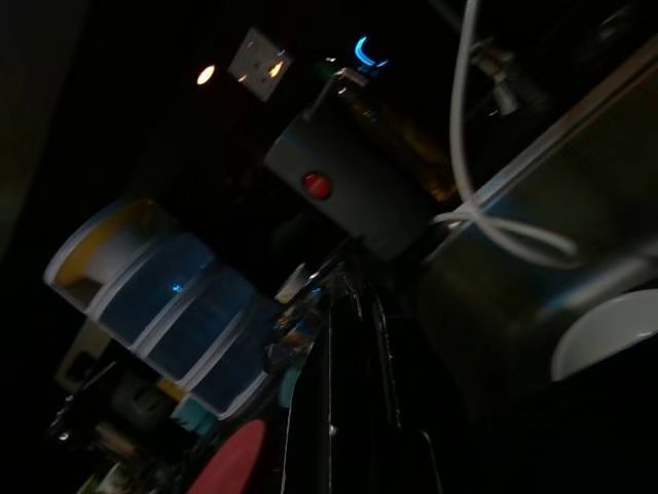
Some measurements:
Point to a grey canister, then give the depth in millimeters.
Answer:
column 350, row 175, 591 millimetres
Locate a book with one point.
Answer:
Not visible.
